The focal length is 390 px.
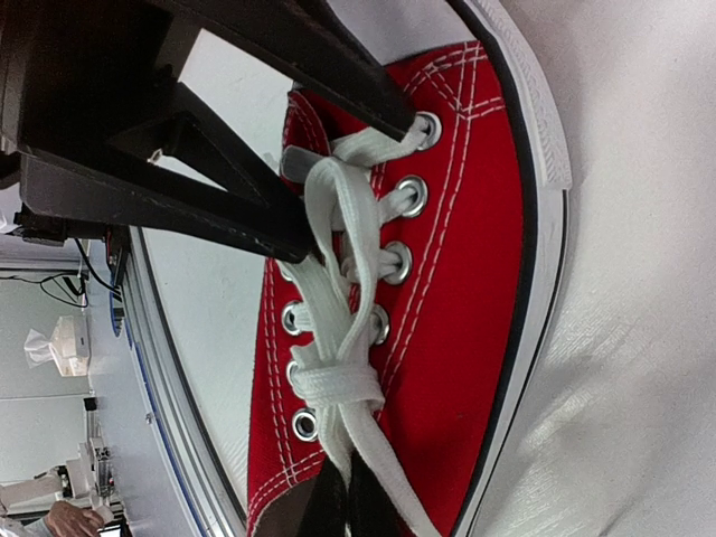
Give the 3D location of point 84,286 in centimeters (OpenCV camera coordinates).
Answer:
(-54.8, 3.6, 66.8)

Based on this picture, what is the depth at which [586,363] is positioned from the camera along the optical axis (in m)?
0.09

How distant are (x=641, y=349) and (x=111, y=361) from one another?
0.59 metres

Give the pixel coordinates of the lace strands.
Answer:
[368,448]

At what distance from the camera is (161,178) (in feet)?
0.26

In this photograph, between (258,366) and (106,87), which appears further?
(258,366)

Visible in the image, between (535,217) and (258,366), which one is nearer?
(535,217)

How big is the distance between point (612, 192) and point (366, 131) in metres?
0.07

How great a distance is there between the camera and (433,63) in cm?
8.1

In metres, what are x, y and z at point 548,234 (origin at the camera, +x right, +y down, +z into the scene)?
(0.046, -0.008, 0.081)

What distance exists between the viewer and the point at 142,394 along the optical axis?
34.0cm

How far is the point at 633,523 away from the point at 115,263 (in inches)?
19.49

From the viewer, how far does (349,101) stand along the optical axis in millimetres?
72

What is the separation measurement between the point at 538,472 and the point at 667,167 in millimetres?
96

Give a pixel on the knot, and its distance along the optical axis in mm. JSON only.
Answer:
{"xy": [337, 385], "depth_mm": 81}

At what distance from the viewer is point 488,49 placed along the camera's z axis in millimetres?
77

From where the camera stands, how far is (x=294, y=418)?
0.10 m

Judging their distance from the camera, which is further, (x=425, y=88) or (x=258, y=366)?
(x=258, y=366)

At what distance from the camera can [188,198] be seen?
0.266 ft
